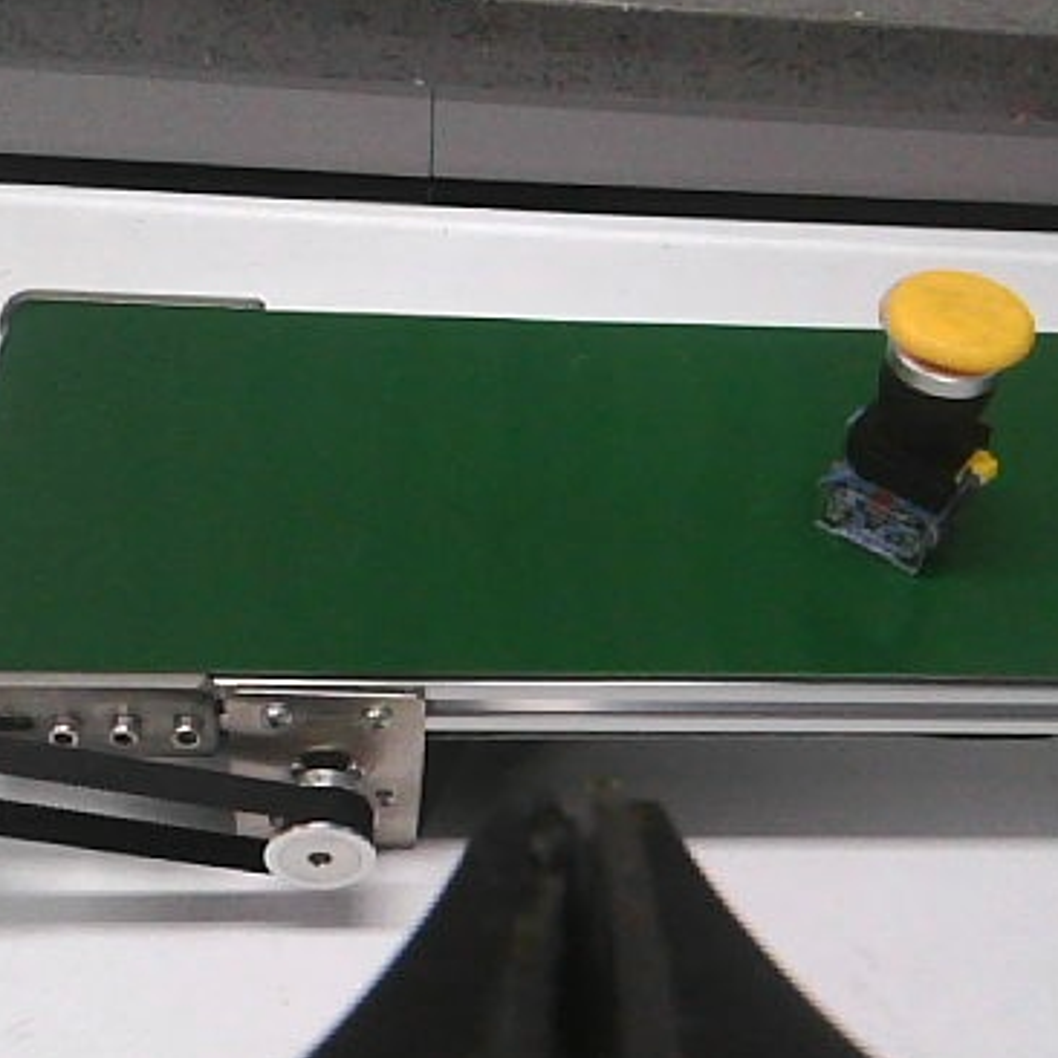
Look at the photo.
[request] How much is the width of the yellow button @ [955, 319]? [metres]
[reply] My estimate is 0.038 metres.
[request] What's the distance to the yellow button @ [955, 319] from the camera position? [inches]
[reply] That's 14.3 inches.
